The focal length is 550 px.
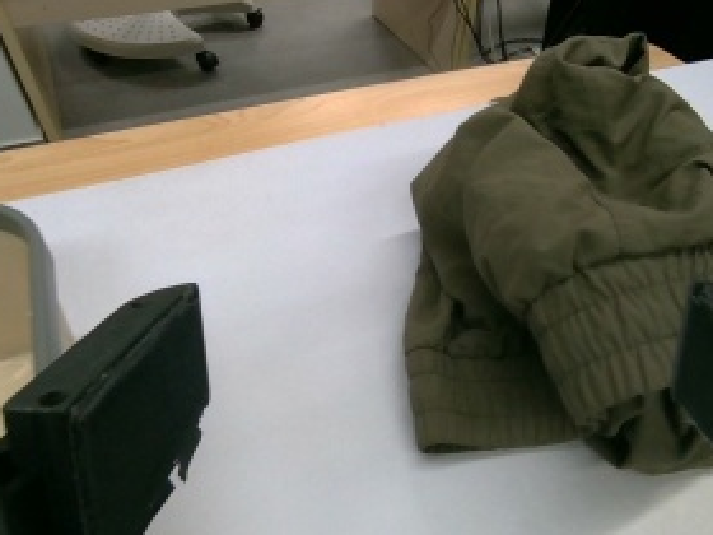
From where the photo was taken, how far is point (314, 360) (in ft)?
0.948

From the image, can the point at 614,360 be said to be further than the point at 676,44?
No

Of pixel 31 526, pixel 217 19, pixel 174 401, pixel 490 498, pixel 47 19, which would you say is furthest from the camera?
pixel 217 19

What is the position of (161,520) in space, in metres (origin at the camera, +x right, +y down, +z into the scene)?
(-0.080, 0.105, 0.230)

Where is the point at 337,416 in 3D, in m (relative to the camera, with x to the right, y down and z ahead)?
(-0.009, 0.072, 0.266)

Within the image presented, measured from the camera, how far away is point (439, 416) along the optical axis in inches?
9.72

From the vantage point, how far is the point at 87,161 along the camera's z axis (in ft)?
1.413

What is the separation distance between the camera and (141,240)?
0.348m

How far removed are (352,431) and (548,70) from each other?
193mm

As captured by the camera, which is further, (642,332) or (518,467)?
(518,467)

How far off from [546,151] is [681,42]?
4.873ft

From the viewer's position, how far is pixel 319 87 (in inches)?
67.78

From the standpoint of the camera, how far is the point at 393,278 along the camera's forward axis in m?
0.331

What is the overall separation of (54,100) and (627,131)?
165.0cm

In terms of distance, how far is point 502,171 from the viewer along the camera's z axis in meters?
0.242

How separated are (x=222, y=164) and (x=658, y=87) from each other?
0.925 ft

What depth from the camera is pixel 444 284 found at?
297 millimetres

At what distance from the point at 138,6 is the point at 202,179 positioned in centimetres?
112.5

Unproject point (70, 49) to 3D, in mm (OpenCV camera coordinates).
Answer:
(-934, -712, 1848)

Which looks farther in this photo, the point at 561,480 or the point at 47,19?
the point at 47,19

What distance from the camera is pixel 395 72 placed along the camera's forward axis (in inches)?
71.27

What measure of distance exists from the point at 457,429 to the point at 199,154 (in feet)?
1.003

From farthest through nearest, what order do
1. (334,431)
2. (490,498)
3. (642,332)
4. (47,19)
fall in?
(47,19)
(334,431)
(490,498)
(642,332)
